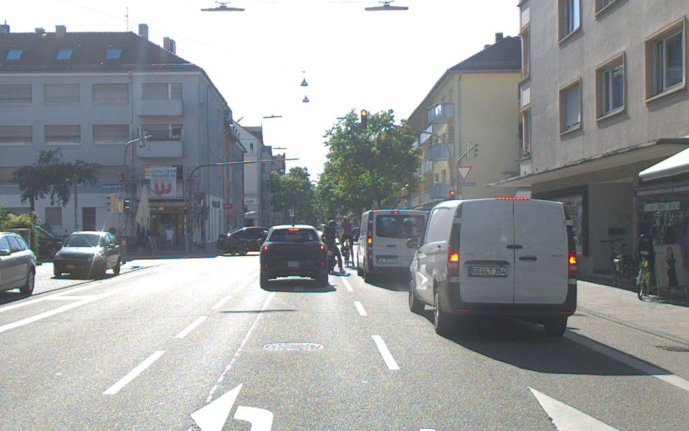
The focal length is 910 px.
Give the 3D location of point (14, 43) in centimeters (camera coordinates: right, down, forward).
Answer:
(-2521, -1252, 6897)

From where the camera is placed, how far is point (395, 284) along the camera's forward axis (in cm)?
2387

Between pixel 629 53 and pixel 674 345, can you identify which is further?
pixel 629 53

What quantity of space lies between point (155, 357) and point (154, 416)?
3.39m

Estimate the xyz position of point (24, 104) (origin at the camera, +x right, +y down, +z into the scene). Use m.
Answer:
(-23.07, -7.59, 64.94)

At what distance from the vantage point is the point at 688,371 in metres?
9.78

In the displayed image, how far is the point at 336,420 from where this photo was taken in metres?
7.00

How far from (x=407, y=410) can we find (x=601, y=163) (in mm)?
17312

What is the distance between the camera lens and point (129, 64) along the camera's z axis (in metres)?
65.8

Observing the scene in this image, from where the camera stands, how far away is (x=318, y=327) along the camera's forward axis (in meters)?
13.6

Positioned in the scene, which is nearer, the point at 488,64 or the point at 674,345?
the point at 674,345

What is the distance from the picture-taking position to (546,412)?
7.47m

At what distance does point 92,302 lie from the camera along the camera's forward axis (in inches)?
760

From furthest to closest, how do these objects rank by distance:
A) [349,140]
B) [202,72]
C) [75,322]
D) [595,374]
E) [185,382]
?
[349,140], [202,72], [75,322], [595,374], [185,382]

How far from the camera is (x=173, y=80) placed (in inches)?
2567

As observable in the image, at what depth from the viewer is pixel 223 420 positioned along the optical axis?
280 inches

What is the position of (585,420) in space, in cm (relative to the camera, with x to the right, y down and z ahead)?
(190, 154, 716)

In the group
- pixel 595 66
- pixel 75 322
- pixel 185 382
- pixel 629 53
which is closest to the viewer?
pixel 185 382

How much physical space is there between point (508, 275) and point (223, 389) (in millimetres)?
5190

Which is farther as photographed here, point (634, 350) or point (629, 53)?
point (629, 53)

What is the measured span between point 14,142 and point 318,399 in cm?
6196

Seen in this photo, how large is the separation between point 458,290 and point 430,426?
5342mm

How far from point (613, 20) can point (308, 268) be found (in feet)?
33.0
